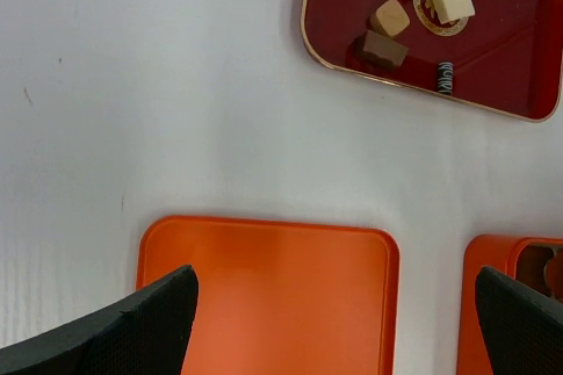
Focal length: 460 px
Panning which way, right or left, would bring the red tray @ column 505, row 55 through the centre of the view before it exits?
Right

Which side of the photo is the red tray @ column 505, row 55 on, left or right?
Right

